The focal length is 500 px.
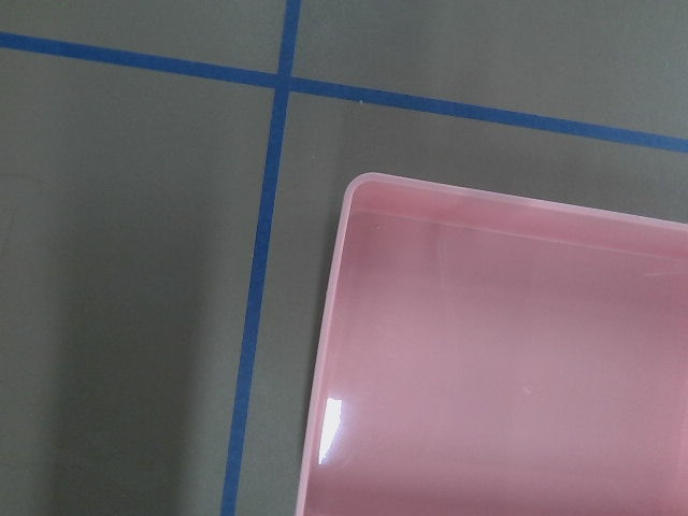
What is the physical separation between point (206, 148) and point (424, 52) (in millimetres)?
171

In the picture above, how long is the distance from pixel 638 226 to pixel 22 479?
42.8 centimetres

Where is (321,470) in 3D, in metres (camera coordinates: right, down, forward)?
(-0.017, 0.154, 0.357)

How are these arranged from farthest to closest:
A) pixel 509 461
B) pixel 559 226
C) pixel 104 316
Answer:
pixel 509 461 > pixel 104 316 > pixel 559 226

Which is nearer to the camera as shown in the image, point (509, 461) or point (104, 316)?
point (104, 316)

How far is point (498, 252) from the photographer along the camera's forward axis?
365 mm

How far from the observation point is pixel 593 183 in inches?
14.72

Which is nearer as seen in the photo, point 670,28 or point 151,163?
point 151,163

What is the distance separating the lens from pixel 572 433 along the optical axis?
0.37 m

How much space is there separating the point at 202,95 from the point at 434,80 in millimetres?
166

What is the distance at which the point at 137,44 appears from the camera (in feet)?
1.12

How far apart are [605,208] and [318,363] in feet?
0.85

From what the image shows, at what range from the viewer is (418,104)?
1.184 feet

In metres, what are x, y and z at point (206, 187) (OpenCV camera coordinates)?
(-0.097, -0.048, 0.349)

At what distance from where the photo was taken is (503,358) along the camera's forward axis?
0.37m

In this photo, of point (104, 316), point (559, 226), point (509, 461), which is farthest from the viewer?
point (509, 461)

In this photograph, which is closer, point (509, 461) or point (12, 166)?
point (12, 166)

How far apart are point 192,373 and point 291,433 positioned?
0.08 metres

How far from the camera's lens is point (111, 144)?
0.34 m

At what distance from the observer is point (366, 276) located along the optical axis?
14.05 inches

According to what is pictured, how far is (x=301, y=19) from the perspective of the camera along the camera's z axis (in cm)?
35.2

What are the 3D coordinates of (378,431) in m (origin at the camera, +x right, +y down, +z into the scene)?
(0.024, 0.127, 0.360)

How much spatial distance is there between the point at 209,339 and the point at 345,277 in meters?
0.11
